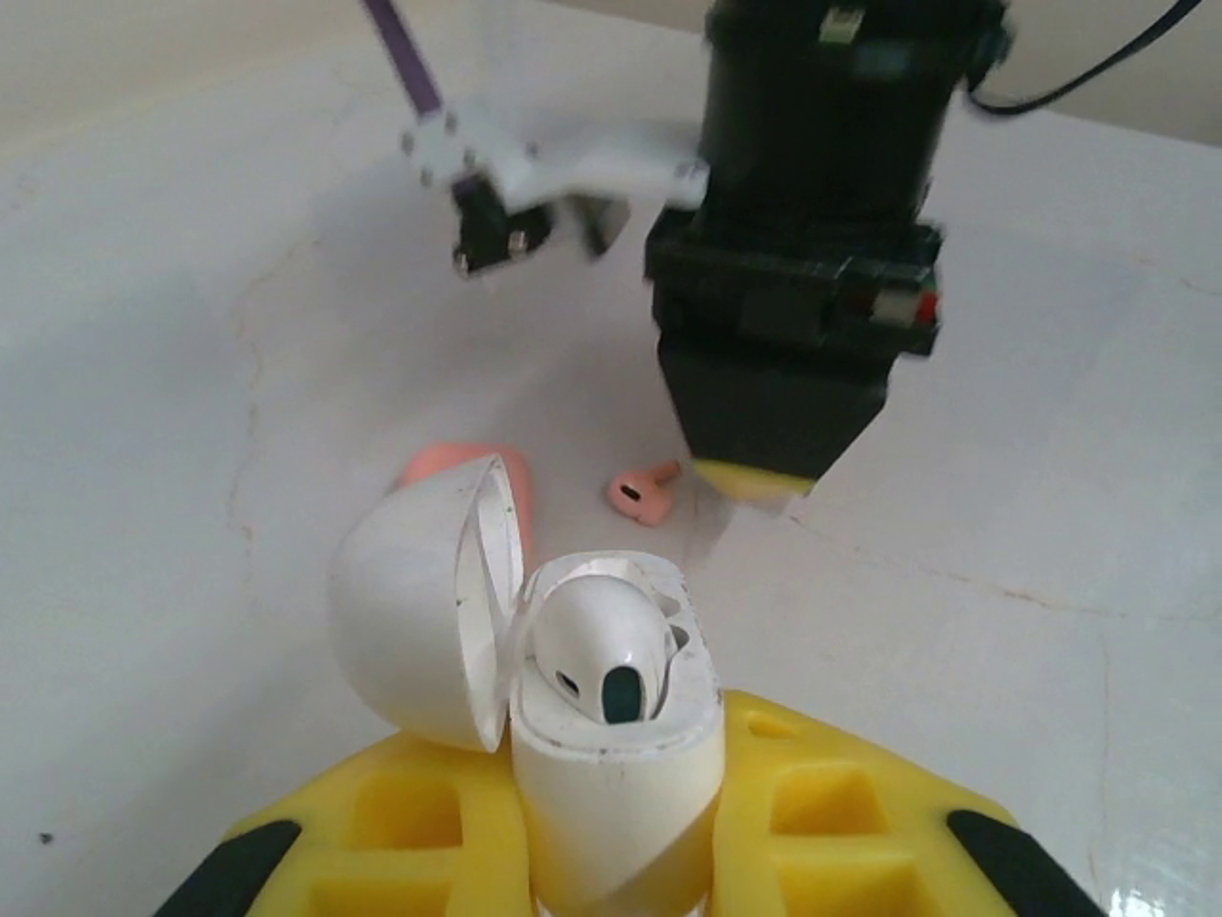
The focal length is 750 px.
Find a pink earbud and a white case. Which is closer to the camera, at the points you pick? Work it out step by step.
Pink earbud: pixel (644, 495), depth ≈ 25.4 cm
White case: pixel (611, 803), depth ≈ 6.2 cm
Compare the depths: 6.2 < 25.4
Closer: white case
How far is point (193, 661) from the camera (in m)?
0.223
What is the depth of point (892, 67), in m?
0.151
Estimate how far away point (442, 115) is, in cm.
18.0
